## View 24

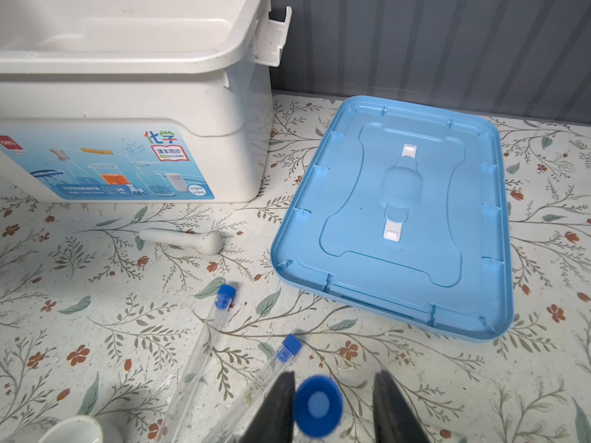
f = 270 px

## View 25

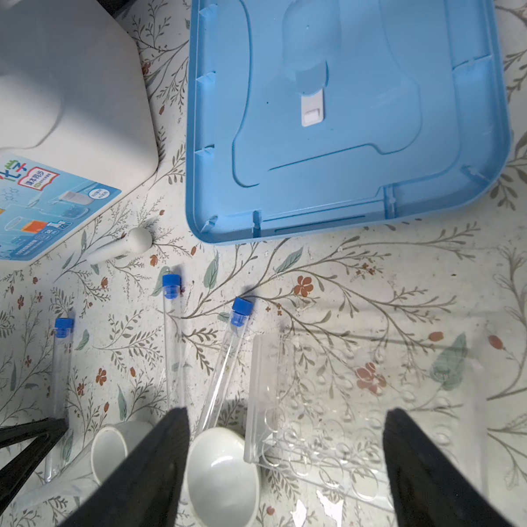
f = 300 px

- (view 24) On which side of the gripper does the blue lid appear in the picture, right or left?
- right
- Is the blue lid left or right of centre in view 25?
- right
